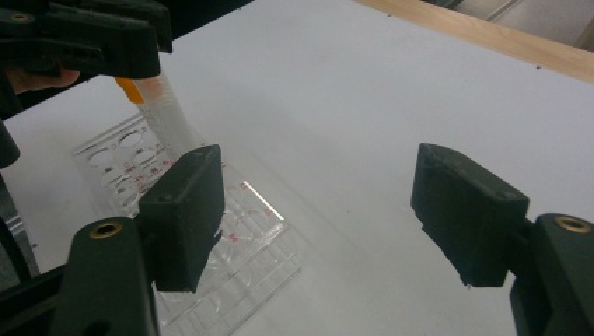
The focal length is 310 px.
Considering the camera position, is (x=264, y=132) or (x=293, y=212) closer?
(x=293, y=212)

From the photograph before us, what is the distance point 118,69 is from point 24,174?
0.266m

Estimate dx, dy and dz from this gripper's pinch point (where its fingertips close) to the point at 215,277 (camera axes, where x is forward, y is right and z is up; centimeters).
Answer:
(4.1, -5.0, -4.9)

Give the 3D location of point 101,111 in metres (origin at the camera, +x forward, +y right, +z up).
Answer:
(0.355, -0.229, 0.066)

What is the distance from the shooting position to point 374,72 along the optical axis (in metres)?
0.358

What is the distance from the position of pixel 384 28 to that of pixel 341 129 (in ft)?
0.667

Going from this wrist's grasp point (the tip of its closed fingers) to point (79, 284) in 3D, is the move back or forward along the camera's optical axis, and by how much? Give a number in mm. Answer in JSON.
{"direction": "back", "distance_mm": 63}

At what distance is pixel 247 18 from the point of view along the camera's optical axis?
1.529ft

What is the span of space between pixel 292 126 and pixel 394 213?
0.443 feet

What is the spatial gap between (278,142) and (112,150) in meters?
0.143

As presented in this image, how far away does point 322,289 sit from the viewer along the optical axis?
0.700ft

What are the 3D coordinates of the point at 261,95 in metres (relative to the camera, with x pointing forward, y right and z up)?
(0.350, -0.041, 0.083)

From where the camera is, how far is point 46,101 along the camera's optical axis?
375 millimetres

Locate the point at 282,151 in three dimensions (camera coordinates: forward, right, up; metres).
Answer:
(0.295, -0.014, 0.015)

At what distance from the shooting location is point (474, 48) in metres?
0.373

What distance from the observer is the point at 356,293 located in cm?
21.0

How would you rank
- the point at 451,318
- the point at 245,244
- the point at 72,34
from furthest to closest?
1. the point at 451,318
2. the point at 245,244
3. the point at 72,34

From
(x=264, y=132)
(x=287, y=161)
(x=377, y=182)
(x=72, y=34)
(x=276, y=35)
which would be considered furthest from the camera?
(x=276, y=35)

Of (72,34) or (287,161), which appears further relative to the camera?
(287,161)

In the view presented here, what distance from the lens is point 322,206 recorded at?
254 mm

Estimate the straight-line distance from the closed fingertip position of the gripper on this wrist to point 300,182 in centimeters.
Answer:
16.0

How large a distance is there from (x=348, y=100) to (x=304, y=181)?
0.116 metres

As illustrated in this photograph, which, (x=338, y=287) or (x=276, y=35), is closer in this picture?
(x=338, y=287)

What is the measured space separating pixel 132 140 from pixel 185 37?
0.945 ft

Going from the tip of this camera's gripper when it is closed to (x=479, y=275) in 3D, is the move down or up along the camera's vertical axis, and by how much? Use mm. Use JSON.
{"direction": "down", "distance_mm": 19}

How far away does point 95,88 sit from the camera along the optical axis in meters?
0.383

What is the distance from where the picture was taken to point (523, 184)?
251 mm
